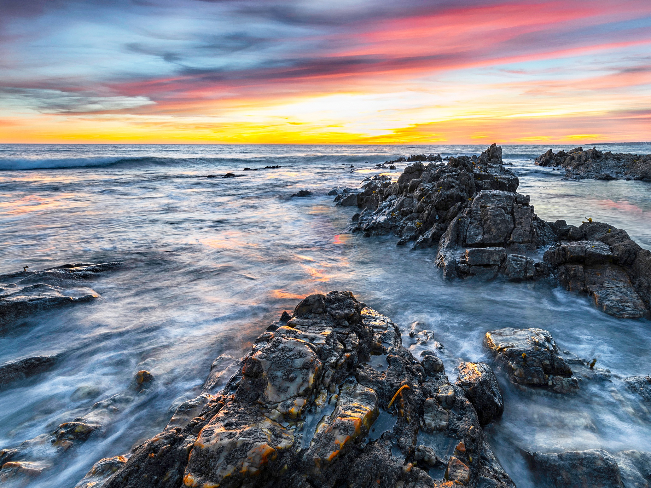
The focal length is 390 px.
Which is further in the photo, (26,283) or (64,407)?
(26,283)

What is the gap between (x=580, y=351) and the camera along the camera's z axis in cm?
643

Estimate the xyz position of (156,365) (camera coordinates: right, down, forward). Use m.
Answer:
(-2.72, 2.03, 6.43)

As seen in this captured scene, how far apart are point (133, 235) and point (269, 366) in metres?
13.8

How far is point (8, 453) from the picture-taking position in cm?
452

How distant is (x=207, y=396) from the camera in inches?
192

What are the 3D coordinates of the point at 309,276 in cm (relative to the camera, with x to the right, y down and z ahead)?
(-39, 99, 1102)

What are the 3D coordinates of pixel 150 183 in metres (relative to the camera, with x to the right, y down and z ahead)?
(-14.47, -4.82, 34.91)

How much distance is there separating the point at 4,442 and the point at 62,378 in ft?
4.62

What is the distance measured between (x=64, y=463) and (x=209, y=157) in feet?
219

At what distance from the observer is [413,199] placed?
16.1m

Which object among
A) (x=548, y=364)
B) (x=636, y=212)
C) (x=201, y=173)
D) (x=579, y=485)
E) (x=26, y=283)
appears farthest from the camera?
(x=201, y=173)

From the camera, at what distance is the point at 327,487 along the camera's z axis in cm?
309

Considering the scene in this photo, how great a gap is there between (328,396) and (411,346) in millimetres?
2955

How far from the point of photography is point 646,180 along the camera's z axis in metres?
32.7

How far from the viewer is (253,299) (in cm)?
936

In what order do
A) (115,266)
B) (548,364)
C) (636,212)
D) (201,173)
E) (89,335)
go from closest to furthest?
(548,364)
(89,335)
(115,266)
(636,212)
(201,173)

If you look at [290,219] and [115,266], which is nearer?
[115,266]

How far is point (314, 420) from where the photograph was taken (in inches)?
145

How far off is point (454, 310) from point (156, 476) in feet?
21.8

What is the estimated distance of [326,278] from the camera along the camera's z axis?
35.5ft

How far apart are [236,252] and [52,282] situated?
17.3 feet

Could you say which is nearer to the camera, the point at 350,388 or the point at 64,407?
the point at 350,388
